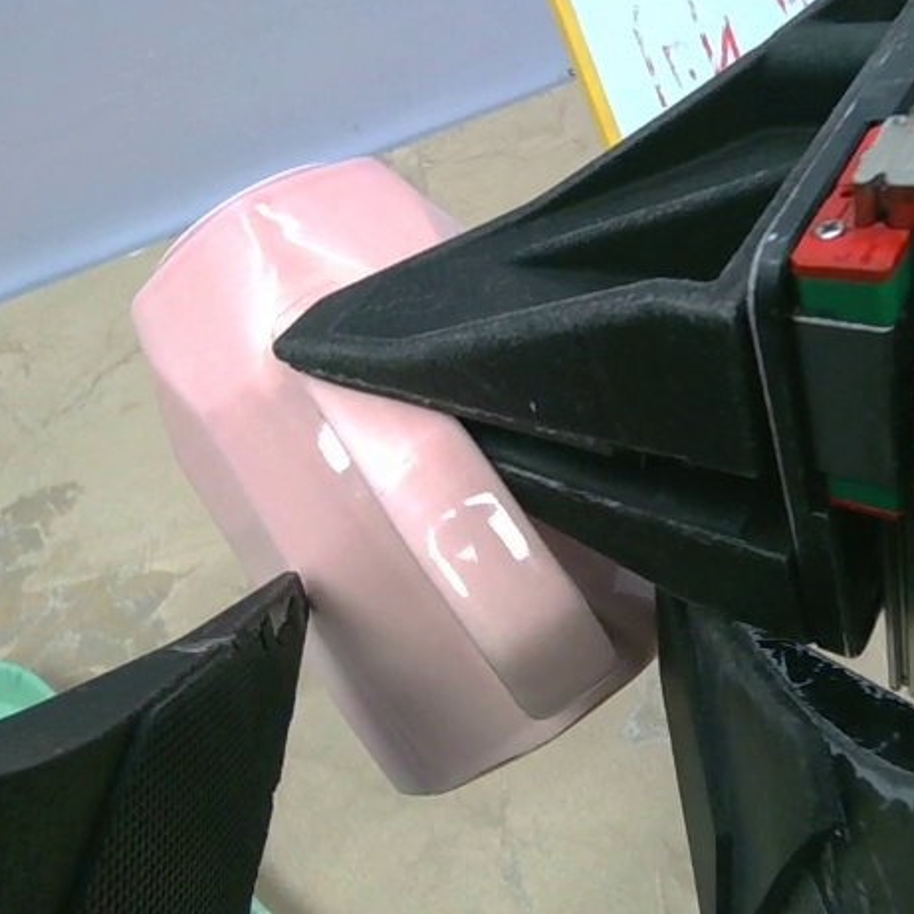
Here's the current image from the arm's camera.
**Question:** What's the fingertip-to-target distance if the target is the pink mug at column 478, row 621?
**Answer:** 42 mm

